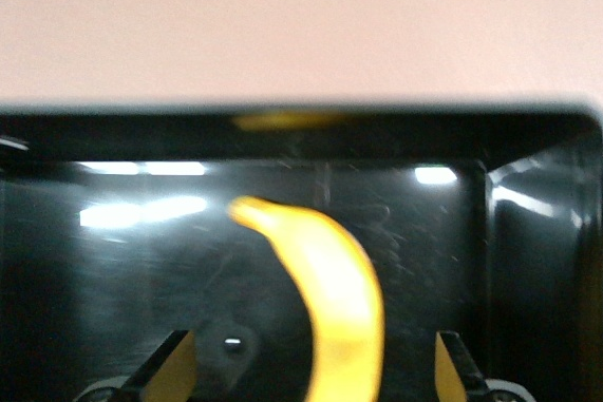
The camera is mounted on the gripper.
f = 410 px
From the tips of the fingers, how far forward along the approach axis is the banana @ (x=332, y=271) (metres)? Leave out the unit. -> 0.039
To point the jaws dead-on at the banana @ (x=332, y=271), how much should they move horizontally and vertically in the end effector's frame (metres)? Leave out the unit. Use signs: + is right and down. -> 0.006, -0.024
